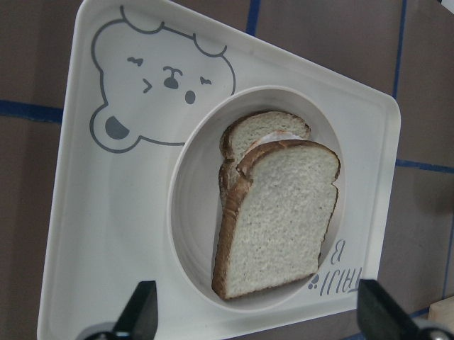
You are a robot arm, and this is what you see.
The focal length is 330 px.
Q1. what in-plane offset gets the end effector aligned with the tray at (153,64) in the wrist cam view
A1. 7 cm to the left and 13 cm up.

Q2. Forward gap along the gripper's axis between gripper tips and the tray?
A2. 9 cm from the fingertips.

